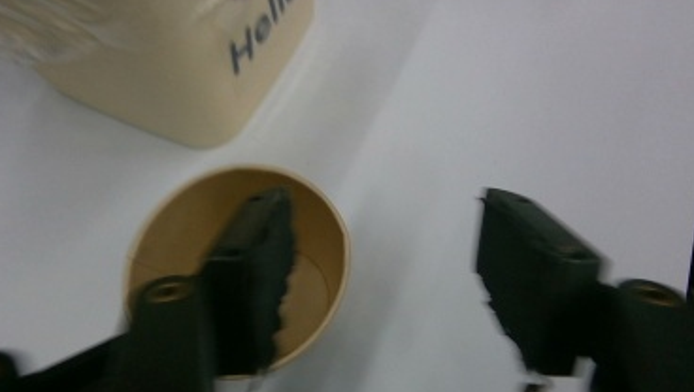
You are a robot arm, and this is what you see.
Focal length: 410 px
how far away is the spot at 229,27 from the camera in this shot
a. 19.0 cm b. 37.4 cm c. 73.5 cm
a
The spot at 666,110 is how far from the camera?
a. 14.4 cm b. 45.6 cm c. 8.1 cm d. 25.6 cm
d
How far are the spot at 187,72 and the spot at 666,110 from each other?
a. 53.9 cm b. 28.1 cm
b
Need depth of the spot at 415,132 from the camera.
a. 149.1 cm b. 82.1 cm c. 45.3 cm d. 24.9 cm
d
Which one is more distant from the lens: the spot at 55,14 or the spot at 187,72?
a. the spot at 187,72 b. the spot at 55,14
a
